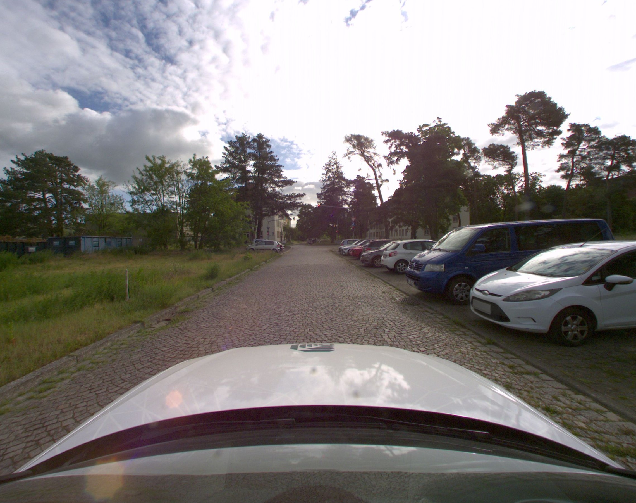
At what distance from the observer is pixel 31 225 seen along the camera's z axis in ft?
174

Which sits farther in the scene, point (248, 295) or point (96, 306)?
point (248, 295)

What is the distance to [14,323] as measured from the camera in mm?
3953

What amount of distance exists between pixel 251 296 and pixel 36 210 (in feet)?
199

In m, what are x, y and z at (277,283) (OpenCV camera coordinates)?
(-1.44, 1.09, 9.59)

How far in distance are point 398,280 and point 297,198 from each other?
43597mm

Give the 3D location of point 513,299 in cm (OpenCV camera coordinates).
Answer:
(309, 75, 444)

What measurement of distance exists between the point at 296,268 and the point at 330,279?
170 inches

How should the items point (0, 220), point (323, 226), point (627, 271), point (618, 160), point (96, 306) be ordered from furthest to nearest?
point (323, 226) → point (618, 160) → point (0, 220) → point (96, 306) → point (627, 271)

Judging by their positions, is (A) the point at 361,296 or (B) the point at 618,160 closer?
(A) the point at 361,296

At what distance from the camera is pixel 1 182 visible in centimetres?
4273

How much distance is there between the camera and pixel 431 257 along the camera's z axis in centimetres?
693

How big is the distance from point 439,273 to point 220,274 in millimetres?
8117

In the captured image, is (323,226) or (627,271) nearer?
(627,271)

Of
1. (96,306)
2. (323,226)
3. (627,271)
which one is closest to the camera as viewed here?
(627,271)

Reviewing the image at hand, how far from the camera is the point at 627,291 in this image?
422 centimetres

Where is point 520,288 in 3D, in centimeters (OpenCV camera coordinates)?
(322, 58, 445)

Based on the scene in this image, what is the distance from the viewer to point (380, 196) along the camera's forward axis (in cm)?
4812

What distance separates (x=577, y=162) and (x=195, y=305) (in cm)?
7152

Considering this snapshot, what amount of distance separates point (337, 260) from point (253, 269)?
21.7ft

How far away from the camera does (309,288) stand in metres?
8.42

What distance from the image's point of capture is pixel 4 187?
134ft

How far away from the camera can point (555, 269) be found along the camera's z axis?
4.82 m
